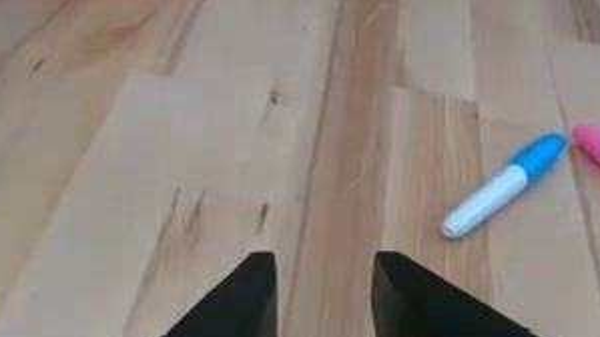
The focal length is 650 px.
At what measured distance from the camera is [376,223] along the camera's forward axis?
273mm

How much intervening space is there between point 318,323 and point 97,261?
0.279ft

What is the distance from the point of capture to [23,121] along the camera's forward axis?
28.6cm

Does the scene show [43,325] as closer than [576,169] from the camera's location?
Yes

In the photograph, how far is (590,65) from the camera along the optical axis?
38.0cm

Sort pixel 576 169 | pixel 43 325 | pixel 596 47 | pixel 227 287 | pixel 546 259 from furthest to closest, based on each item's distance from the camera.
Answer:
pixel 596 47 → pixel 576 169 → pixel 546 259 → pixel 43 325 → pixel 227 287

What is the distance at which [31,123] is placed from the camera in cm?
28.7

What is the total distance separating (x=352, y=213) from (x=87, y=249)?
10.8cm

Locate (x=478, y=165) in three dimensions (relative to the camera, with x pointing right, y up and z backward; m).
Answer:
(0.083, 0.001, -0.307)

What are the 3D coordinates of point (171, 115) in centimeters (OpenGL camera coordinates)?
(-6.0, 2.5, -30.3)

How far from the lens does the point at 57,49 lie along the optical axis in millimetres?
327

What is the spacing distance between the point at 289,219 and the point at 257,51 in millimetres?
117

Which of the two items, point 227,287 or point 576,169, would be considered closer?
point 227,287

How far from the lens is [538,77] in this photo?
0.365m

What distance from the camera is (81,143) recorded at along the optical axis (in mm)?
282

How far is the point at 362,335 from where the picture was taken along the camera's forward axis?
0.233m

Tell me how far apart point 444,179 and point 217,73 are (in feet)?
0.407

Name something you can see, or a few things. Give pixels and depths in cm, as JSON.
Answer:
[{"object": "wooden tabletop", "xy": [127, 167], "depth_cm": 27.6}]
